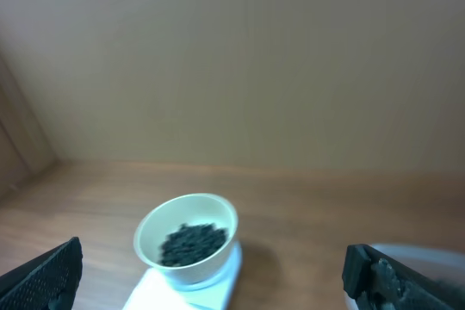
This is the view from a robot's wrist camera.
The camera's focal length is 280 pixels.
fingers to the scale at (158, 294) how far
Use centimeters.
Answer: roughly 41.6 centimeters
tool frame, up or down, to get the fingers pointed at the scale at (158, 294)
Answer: down
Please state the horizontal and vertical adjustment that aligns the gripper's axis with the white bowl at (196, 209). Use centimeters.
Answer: left by 4.2 centimeters; down by 24.6 centimeters
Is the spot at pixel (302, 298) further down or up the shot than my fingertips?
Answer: down
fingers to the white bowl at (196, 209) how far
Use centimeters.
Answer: roughly 44.7 centimeters
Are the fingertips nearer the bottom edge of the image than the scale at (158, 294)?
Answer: no
